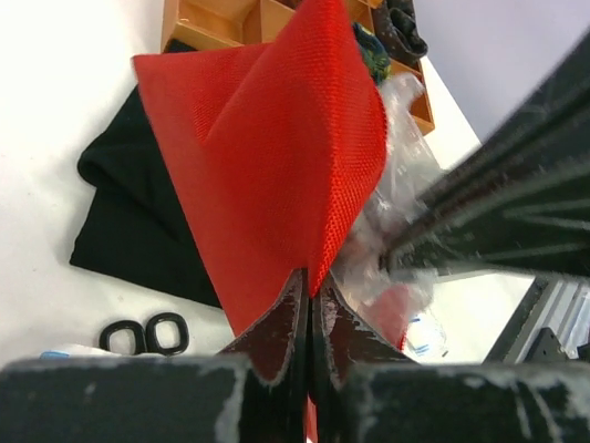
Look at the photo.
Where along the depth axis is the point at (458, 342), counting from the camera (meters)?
0.508
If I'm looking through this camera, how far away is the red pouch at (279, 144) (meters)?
0.126
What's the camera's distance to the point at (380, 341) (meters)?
0.084
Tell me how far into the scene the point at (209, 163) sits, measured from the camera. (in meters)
0.153
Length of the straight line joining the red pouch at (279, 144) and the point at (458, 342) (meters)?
0.463
